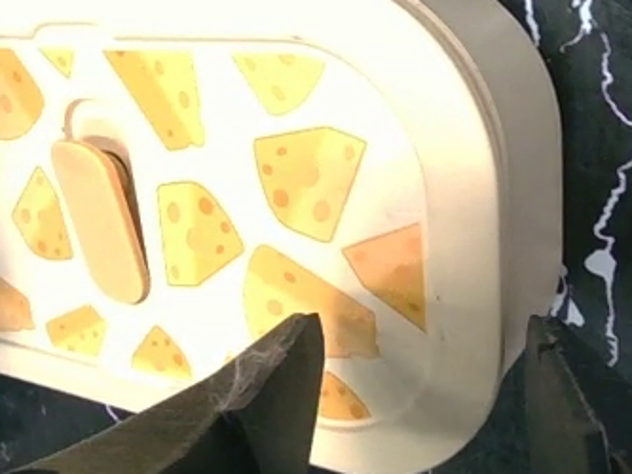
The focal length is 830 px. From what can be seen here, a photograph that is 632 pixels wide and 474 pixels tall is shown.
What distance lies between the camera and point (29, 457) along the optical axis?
347mm

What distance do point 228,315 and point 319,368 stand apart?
0.045 m

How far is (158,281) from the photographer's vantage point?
0.196 metres

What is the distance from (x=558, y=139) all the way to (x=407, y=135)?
4.7 centimetres

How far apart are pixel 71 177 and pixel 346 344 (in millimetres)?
74

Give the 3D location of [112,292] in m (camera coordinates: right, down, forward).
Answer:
(-0.046, 0.013, 0.204)

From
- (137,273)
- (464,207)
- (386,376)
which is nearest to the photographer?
(464,207)

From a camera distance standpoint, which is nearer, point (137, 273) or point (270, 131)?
point (270, 131)

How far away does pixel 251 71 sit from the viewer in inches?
6.33

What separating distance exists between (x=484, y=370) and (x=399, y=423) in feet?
0.078

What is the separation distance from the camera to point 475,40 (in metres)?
0.150

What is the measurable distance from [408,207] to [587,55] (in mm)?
57

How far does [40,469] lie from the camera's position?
0.273 ft

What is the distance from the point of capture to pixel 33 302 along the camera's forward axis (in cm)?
22.4

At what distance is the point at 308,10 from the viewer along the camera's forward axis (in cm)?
15.1

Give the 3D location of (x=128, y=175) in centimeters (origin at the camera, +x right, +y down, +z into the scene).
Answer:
(-4.0, -1.4, 19.0)

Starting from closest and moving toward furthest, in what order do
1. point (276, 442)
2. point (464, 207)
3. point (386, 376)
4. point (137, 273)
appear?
point (276, 442) < point (464, 207) < point (386, 376) < point (137, 273)

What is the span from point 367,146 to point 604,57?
0.194 ft

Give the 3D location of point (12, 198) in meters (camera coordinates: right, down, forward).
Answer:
(-0.072, -0.009, 0.215)

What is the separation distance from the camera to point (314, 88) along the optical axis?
15.4 cm

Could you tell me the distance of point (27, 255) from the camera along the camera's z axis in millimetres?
219

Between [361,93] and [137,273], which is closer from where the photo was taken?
[361,93]

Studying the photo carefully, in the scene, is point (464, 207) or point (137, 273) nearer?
point (464, 207)
